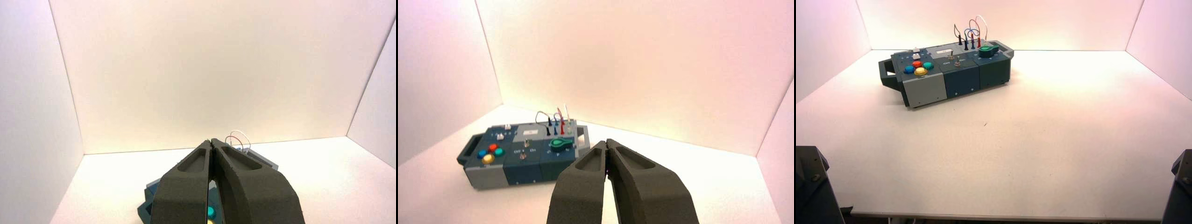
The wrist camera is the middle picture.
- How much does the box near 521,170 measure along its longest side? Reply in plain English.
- I'd say 15 inches.
